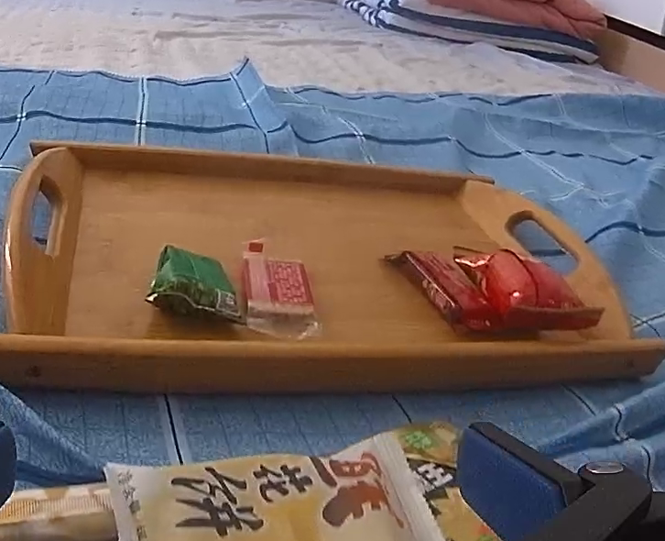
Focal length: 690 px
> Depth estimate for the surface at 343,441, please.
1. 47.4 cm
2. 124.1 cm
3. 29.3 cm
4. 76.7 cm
3.
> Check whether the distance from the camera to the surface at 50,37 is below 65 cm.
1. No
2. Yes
1.
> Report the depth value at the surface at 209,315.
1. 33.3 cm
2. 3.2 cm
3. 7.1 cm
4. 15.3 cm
1.
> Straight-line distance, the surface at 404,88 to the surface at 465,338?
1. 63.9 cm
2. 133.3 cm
1.
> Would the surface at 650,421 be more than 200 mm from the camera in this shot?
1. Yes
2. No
1.
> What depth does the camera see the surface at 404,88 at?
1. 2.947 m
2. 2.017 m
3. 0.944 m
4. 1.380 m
3.
